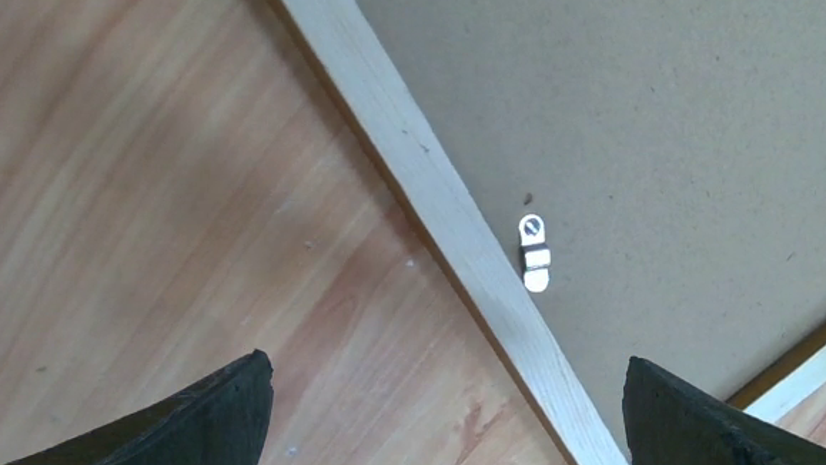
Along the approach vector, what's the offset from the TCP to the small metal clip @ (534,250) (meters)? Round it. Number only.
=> 0.05
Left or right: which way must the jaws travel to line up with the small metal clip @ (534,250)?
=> right
